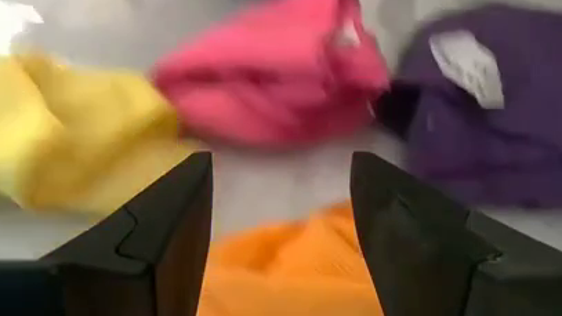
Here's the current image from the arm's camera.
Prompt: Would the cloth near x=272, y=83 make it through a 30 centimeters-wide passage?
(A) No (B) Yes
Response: B

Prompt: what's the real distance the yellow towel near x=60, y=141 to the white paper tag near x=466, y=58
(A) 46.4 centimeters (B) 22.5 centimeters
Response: B

